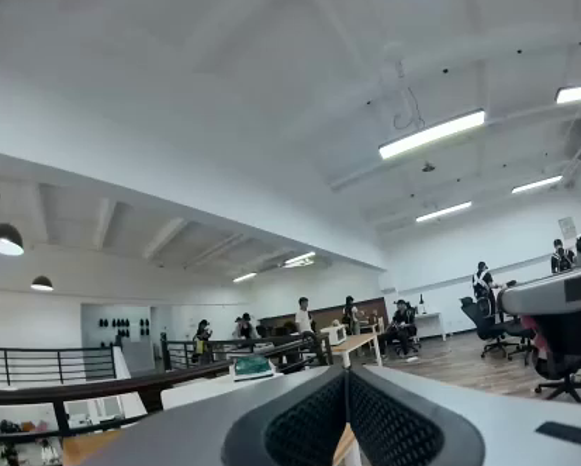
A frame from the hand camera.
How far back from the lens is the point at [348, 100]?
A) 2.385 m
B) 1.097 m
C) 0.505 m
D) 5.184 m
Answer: A) 2.385 m
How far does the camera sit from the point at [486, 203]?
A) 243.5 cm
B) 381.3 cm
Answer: B) 381.3 cm
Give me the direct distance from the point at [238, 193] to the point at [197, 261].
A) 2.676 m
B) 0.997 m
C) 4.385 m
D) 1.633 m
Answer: C) 4.385 m
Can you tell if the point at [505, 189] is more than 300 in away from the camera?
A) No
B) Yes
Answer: A) No
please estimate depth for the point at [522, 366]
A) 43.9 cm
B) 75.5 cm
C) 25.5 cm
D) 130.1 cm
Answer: D) 130.1 cm
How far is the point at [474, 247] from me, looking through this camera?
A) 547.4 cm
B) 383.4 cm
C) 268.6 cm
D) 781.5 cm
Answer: B) 383.4 cm
